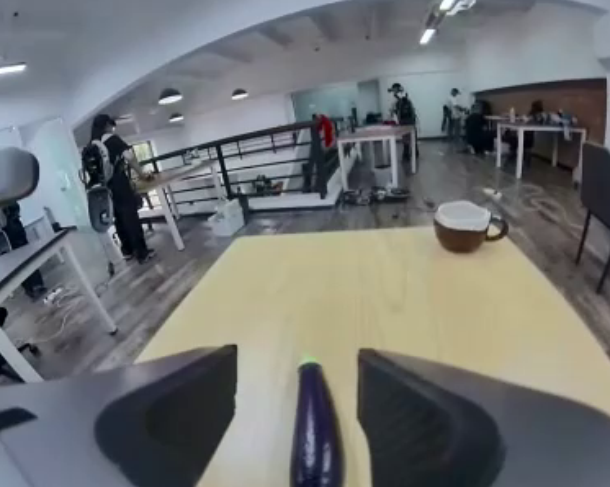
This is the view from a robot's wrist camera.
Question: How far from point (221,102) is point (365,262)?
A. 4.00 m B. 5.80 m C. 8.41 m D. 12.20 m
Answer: B. 5.80 m

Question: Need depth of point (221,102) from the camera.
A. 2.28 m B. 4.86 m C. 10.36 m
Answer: B. 4.86 m

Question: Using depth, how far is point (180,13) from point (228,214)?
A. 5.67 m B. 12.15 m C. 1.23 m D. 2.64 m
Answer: D. 2.64 m

